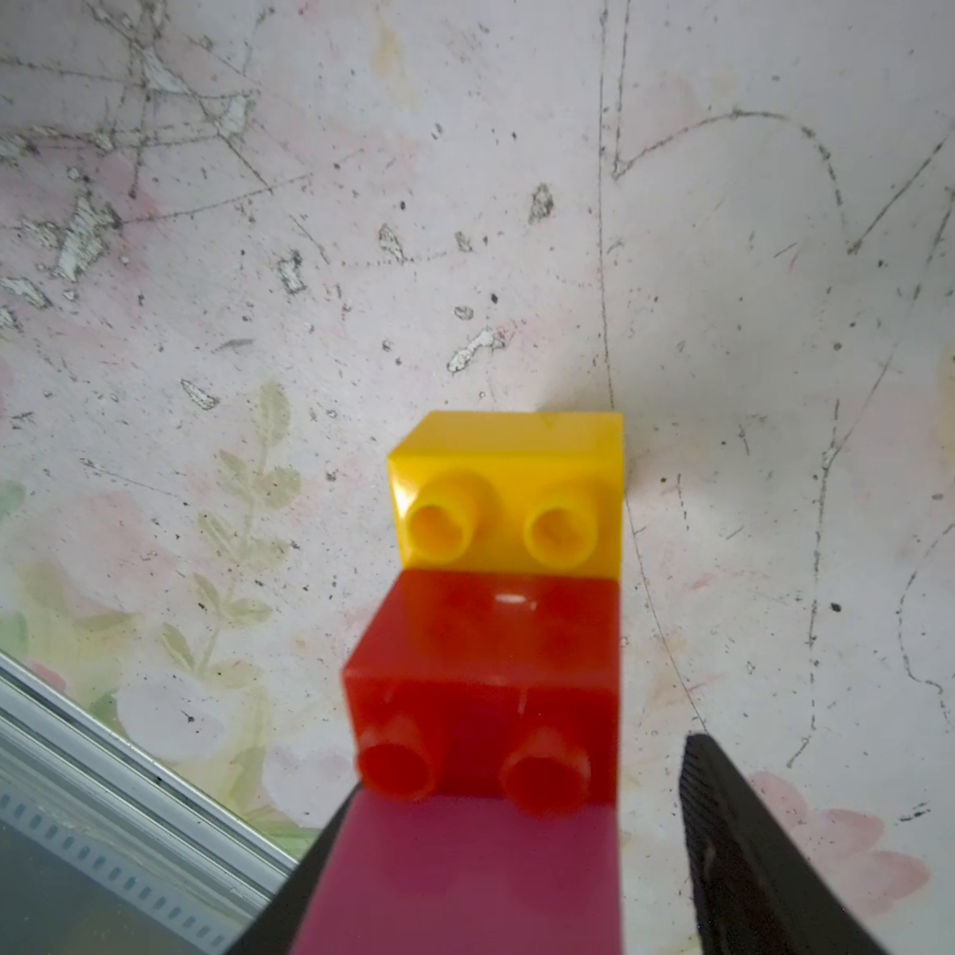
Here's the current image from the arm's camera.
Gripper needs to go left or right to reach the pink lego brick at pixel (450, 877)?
left

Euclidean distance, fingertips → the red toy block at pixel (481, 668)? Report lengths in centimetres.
4.5

